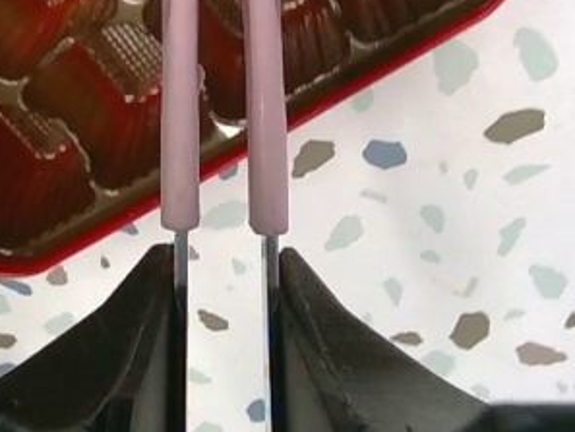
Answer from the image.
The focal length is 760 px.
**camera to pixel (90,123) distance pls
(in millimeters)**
228 millimeters

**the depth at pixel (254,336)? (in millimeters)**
329 millimeters

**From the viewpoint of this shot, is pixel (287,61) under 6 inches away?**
No

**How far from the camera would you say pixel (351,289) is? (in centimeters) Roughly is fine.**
31 centimeters

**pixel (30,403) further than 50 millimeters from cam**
Yes

